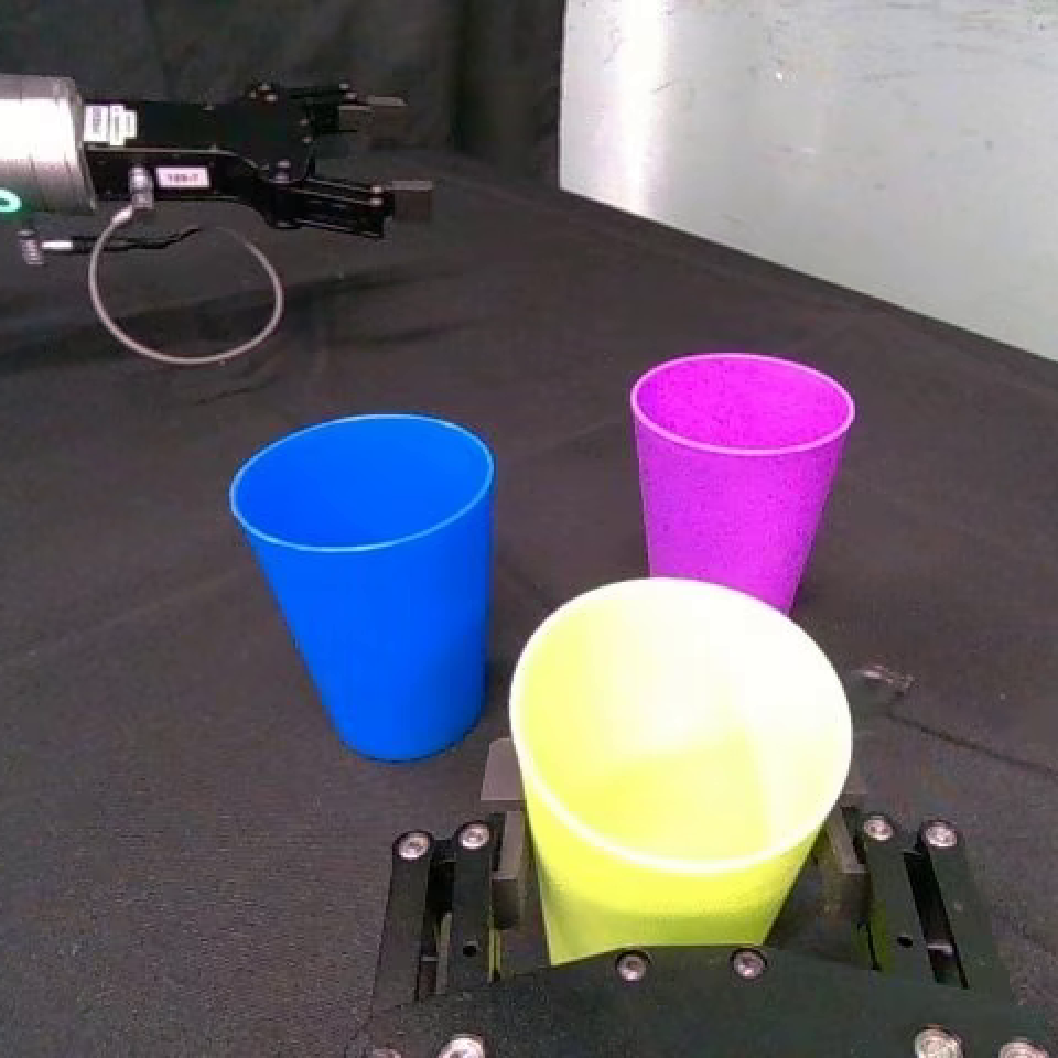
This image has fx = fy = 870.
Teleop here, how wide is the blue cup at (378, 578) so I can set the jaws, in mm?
55
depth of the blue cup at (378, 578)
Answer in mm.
193
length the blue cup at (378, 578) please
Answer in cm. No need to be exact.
9
